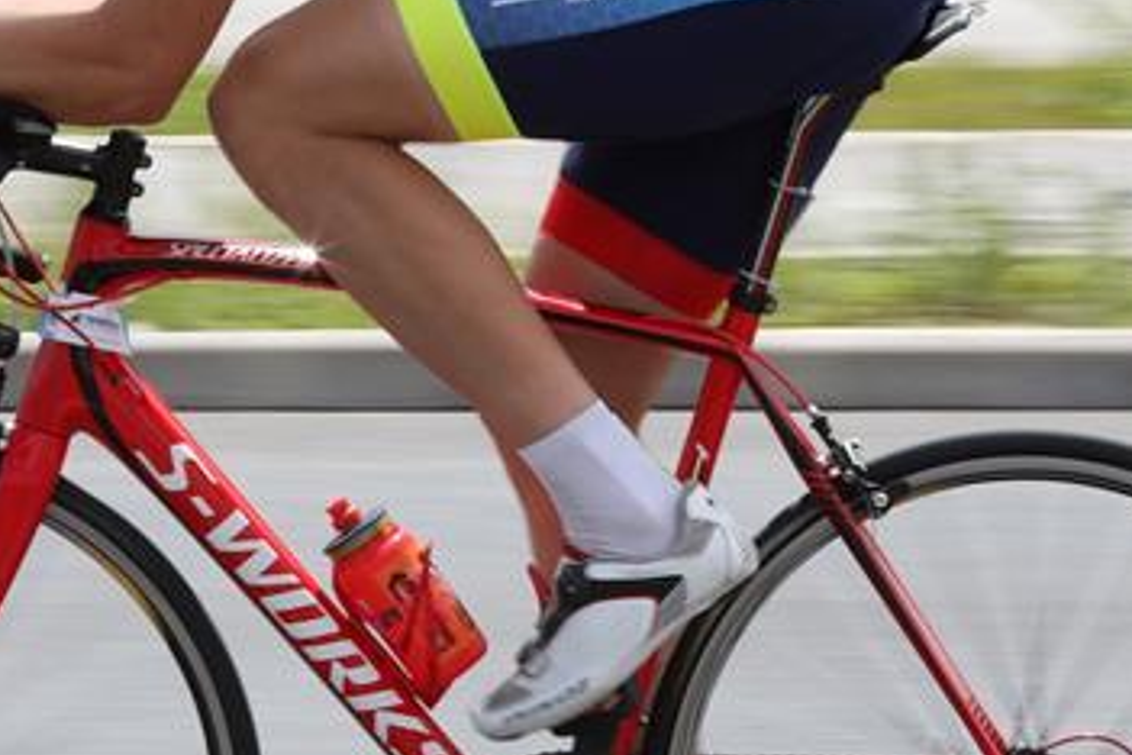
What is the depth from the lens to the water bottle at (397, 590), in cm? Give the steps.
Edge pixels: (329, 506), (468, 672)
True span across the line of sight ≈ 23.3 cm
Apparent span = √((468 - 329)² + (672 - 506)²) = 217 px
Focal length ≈ 8390 px
Distance from the camera = focal length · true span / apparent span = 8390 · 23.3 / 217 = 900.9 cm
